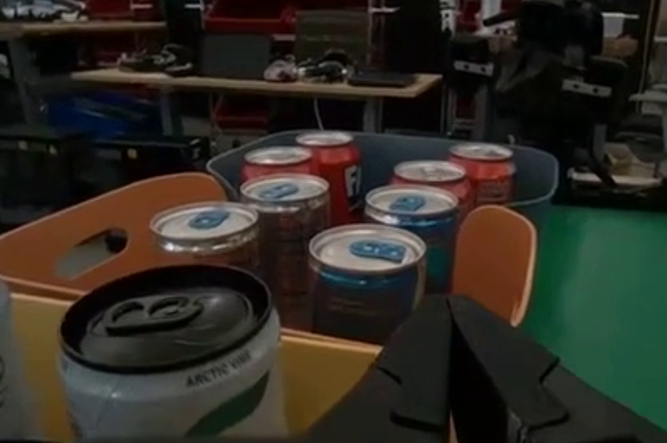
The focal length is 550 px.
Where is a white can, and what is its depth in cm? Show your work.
Pixel: (170, 336)
Edges: (62, 352), (276, 350)
Apparent size = √((276 - 62)² + (352 - 350)²) = 214 px
Physical size ≈ 5.1 cm
Depth = focal length × physical size / apparent size = 550 × 5.1 / 214 = 13.1 cm
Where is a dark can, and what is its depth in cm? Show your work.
Pixel: (367, 255)
Edges: (313, 283), (424, 283)
Apparent size = 424 - 313 = 111 px
Physical size ≈ 4.8 cm
Depth = focal length × physical size / apparent size = 550 × 4.8 / 111 = 23.8 cm
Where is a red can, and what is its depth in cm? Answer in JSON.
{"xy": [338, 160], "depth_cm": 48.3}
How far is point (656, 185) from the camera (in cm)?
71.8
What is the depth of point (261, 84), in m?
2.51
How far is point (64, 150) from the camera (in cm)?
252.3
